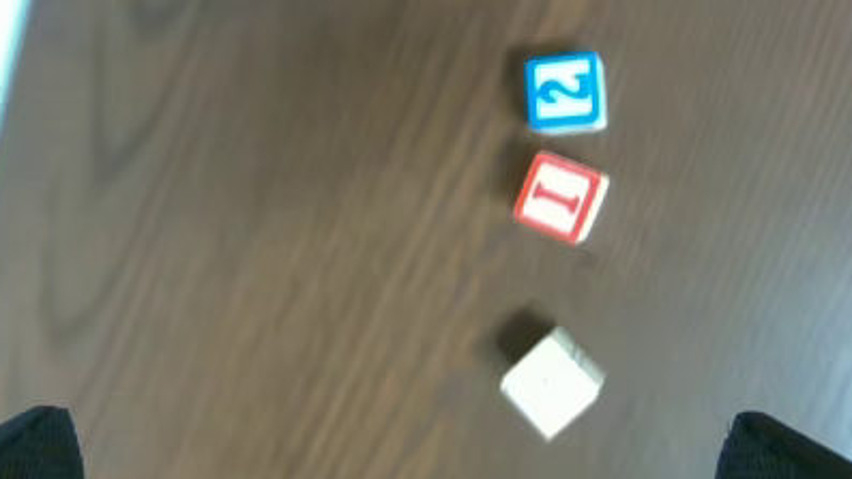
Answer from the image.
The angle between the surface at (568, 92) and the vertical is 89 degrees.
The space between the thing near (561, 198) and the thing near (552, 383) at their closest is 4.0 centimetres.
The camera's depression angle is 71 degrees.
